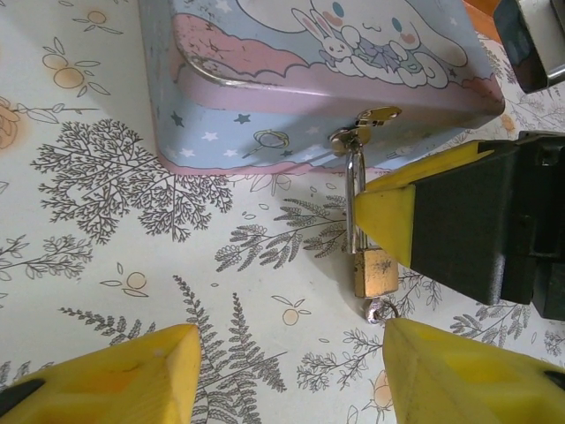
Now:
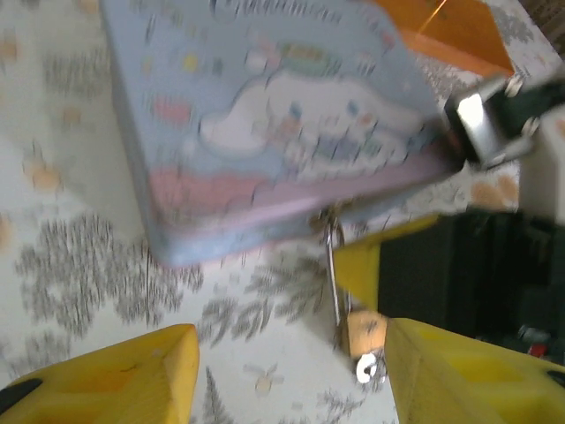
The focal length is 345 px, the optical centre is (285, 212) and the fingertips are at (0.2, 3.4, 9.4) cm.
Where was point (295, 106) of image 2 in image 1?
[337, 6]
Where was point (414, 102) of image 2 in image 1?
[459, 39]
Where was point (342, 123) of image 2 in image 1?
[384, 35]
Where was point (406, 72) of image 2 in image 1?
[454, 9]
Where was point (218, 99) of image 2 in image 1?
out of view
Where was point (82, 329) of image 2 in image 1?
[104, 235]
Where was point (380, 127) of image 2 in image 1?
[422, 51]
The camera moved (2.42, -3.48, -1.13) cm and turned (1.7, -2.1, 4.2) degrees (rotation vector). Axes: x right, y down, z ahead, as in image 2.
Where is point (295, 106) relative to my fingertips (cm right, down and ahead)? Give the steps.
In image 1: (337, 6)
Lens distortion: small
With the camera's turn undone = (337, 6) rotated by (-1.7, 2.1, -4.2) degrees = (334, 15)
Parallax in y = 15 - 106 = -91 px
Pixels from centre = 15 - 212 = -197 px
Depth = (focal length · move down - pixels from centre · move ahead) / parallax = (345 · (-3.48) - (-197) · (-1.13)) / (-91) = (-1200.6 - 222.61) / (-91) = -1423.21 / (-91) = 15.6 cm
Right of the camera = (x - centre x) · depth / focal length = (295 - 285) · 15.6 / 345 = 0.5 cm
Down from the camera = (y - centre y) · depth / focal length = (106 - 212) · 15.6 / 345 = -4.8 cm
Offset = (right, down, depth) - fingertips = (0.5, -4.8, 15.6) - (0.2, 3.4, 9.4) = (0.3, -8.2, 6.2) cm
Between the fingers? no
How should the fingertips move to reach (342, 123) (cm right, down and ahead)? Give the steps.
In image 1: (384, 35)
Lens distortion: small
With the camera's turn undone = (384, 35) rotated by (-1.7, 2.1, -4.2) degrees = (383, 39)
Parallax in y = 39 - 123 = -84 px
Pixels from centre = 39 - 212 = -173 px
Depth = (focal length · move down - pixels from centre · move ahead) / parallax = (345 · (-3.48) - (-173) · (-1.13)) / (-84) = (-1200.6 - 195.49) / (-84) = -1396.09 / (-84) = 16.6 cm
Right of the camera = (x - centre x) · depth / focal length = (342 - 285) · 16.6 / 345 = 2.7 cm
Down from the camera = (y - centre y) · depth / focal length = (123 - 212) · 16.6 / 345 = -4.3 cm
Offset = (right, down, depth) - fingertips = (2.7, -4.3, 16.6) - (0.2, 3.4, 9.4) = (2.5, -7.7, 7.2) cm
Between the fingers? no
